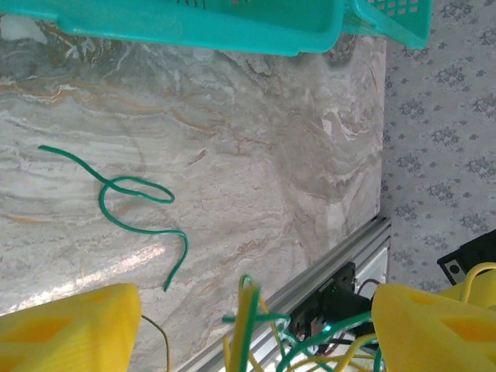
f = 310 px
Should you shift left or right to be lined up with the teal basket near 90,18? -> left
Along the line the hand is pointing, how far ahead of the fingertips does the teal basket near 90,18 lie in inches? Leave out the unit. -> 2.0
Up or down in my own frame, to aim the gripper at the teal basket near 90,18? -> up
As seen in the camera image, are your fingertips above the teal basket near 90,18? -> no
